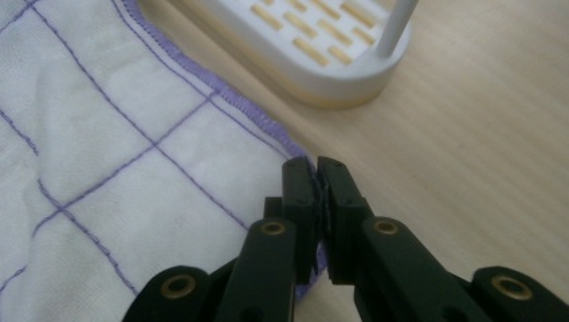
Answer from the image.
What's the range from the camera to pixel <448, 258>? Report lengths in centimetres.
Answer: About 12.2cm.
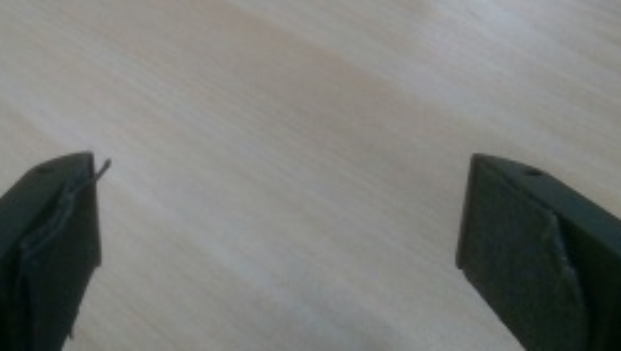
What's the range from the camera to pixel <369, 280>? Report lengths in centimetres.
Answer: About 14.4cm.
